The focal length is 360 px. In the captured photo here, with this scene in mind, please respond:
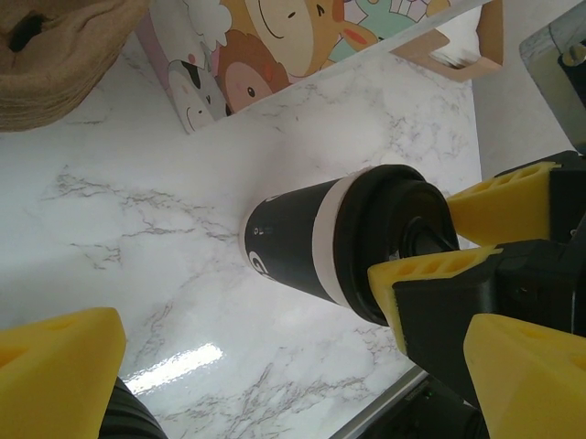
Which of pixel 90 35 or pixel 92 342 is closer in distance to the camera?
pixel 92 342

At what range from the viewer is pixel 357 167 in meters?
0.365

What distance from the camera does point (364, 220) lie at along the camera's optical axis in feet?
0.573

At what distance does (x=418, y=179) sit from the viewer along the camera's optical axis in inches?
7.96

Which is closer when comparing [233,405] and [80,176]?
[80,176]

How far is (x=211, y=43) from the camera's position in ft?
0.599

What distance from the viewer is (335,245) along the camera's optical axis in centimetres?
18.0

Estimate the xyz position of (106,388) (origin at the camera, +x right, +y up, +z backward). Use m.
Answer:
(-0.046, -0.042, -0.087)

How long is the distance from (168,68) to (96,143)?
0.208 feet

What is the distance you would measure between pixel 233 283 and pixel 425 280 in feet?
0.561

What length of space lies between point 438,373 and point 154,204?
0.188m

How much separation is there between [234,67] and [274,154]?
0.394 ft

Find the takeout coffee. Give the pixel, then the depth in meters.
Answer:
(293, 242), 0.212 meters

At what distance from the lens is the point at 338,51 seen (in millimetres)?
137

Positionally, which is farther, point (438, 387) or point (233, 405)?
point (438, 387)

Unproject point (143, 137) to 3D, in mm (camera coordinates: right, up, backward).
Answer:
(-96, 52, -230)

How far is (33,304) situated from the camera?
19.1cm

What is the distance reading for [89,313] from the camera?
85mm
